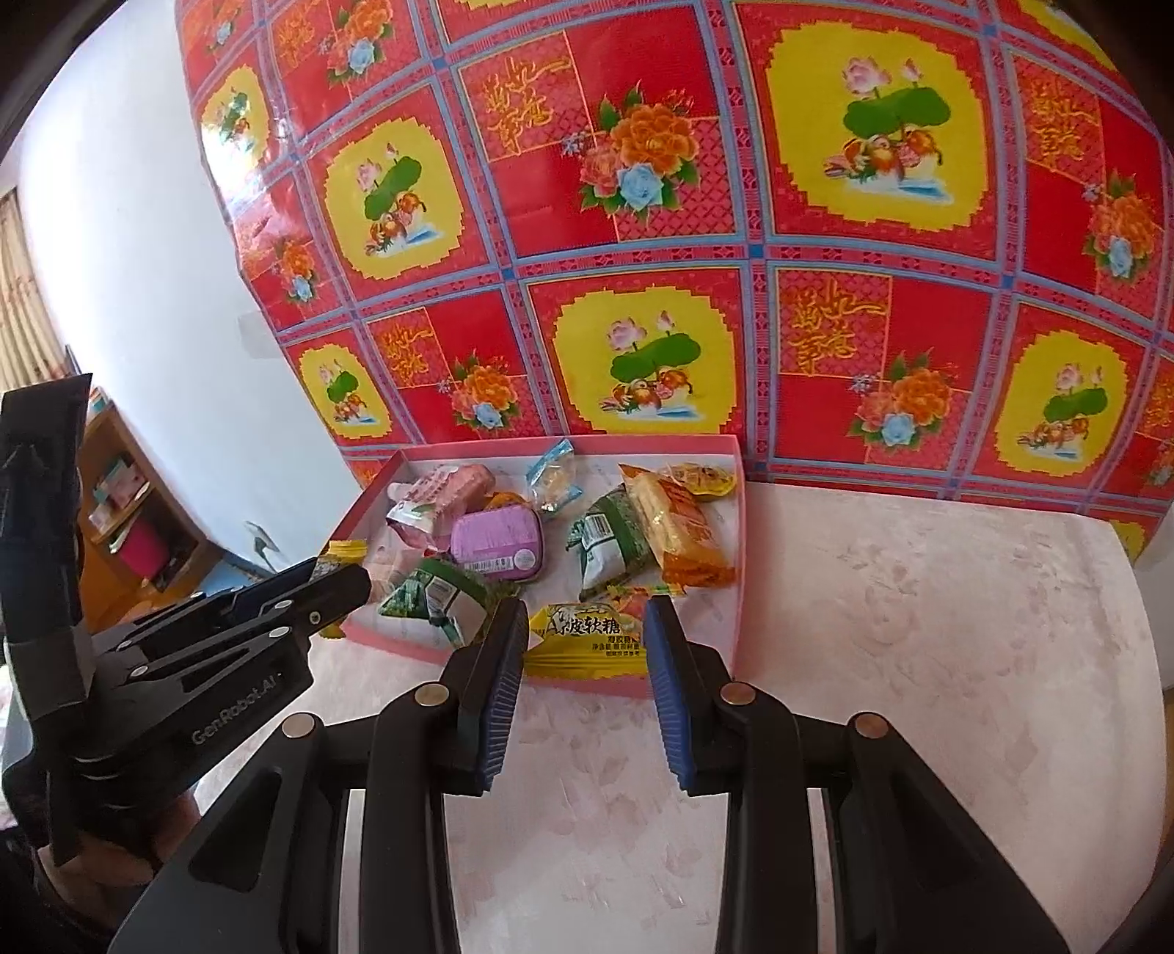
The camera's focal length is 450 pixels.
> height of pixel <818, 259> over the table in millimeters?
151 millimeters
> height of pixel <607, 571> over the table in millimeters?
20 millimeters
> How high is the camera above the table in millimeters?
211 millimeters
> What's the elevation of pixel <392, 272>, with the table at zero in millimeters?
175 millimeters
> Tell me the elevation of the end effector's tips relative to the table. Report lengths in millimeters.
99 millimeters
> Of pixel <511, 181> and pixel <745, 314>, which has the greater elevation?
pixel <511, 181>
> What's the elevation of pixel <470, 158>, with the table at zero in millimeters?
233 millimeters
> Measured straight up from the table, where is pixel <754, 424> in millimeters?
42 millimeters
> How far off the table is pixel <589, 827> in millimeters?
0 millimeters
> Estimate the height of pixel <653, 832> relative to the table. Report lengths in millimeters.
0 millimeters
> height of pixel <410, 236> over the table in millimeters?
196 millimeters
